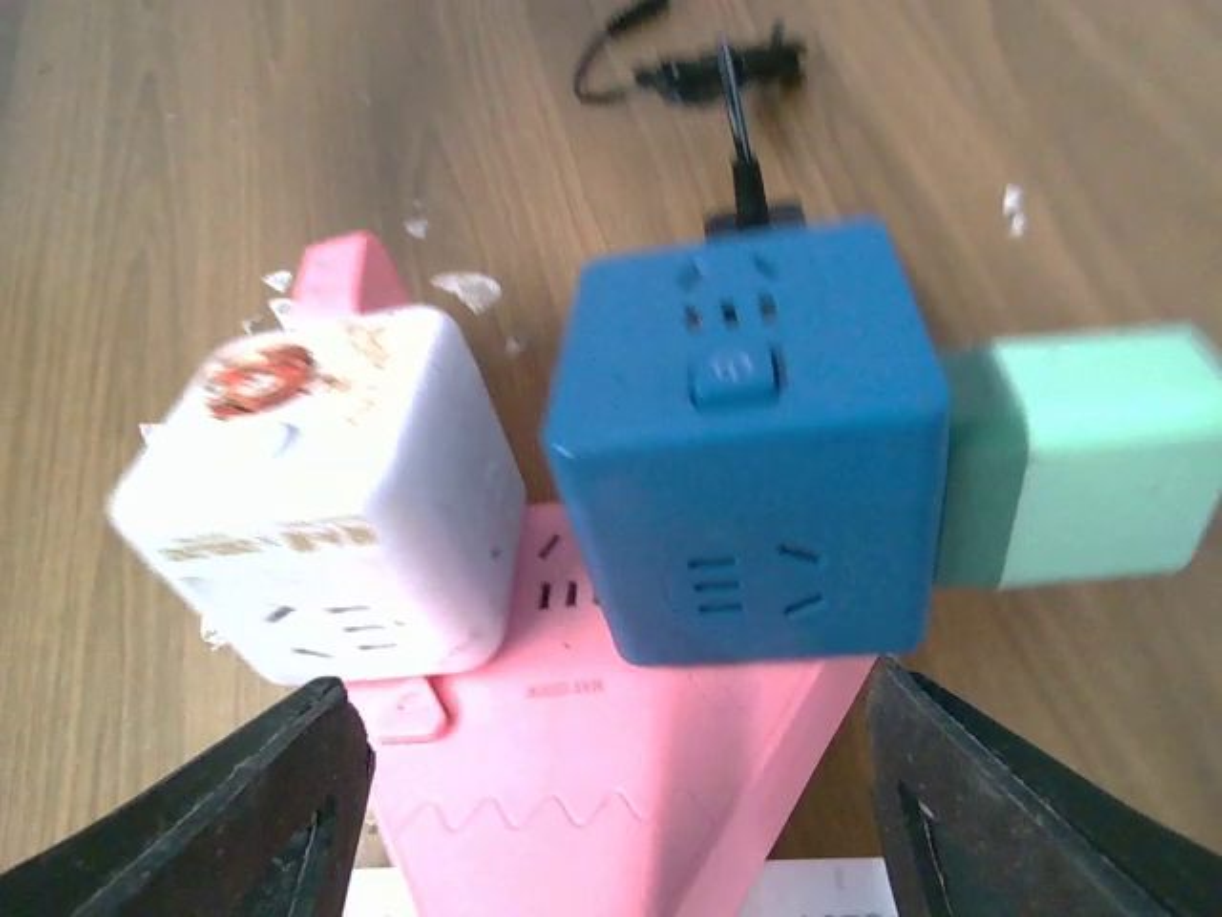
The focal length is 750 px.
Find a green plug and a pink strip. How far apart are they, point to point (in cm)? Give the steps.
Green plug: pixel (1079, 461), depth ≈ 11.2 cm
Pink strip: pixel (611, 784), depth ≈ 14.0 cm
Difference in the image plane ≈ 9.3 cm
Depth difference = 14.0 − 11.2 = 2.8 cm
Straight-line distance = √(difference in the image plane² + depth difference²) = √(9.3² + 2.8²) = 9.7 cm
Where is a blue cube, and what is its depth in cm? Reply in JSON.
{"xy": [755, 440], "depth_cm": 10.6}
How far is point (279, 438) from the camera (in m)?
0.13
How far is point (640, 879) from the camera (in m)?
0.13
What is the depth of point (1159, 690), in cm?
16.6
